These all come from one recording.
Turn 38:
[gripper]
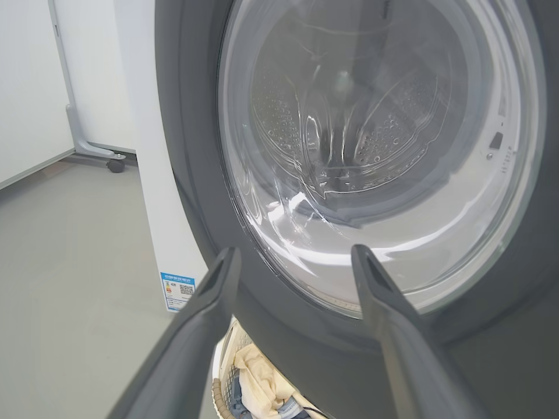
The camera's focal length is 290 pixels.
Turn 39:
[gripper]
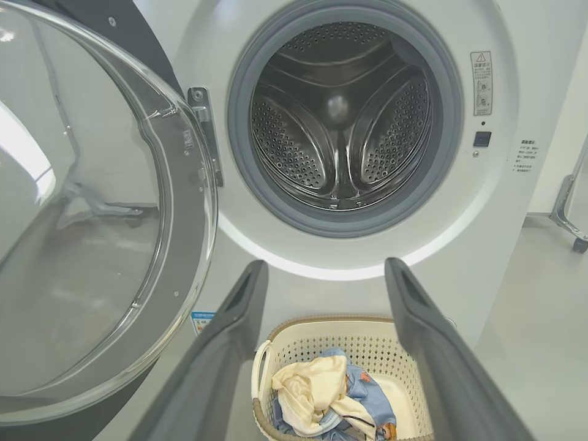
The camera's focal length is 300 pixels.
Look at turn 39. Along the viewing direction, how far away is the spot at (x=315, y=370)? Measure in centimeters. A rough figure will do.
46
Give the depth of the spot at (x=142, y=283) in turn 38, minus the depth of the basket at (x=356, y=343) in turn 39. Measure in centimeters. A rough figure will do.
12
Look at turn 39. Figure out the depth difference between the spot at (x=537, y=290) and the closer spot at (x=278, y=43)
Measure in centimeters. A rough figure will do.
40
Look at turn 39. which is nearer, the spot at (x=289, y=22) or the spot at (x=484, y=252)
spot at (x=289, y=22)
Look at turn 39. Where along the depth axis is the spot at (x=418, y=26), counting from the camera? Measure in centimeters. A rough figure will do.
35
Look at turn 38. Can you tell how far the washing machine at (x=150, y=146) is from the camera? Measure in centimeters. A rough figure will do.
41
